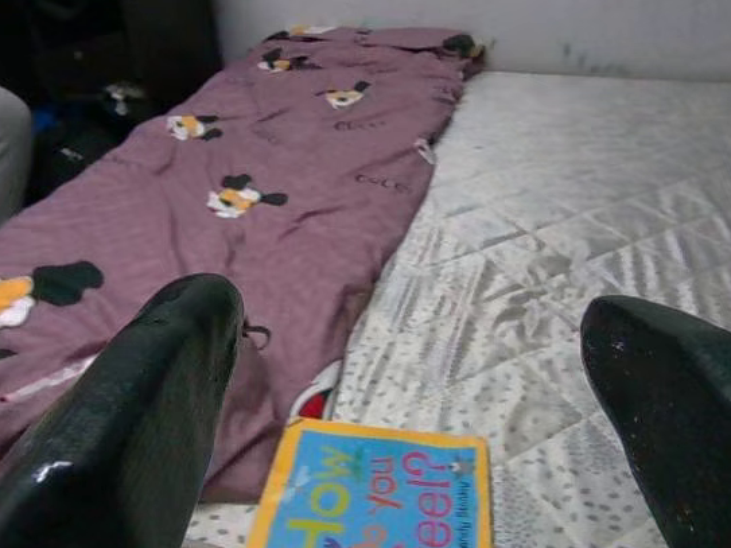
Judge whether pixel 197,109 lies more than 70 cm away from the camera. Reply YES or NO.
YES
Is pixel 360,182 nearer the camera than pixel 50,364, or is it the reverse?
pixel 50,364
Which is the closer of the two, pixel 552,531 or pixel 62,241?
pixel 552,531
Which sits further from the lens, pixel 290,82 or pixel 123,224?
pixel 290,82
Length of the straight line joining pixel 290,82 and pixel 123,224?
about 63 cm
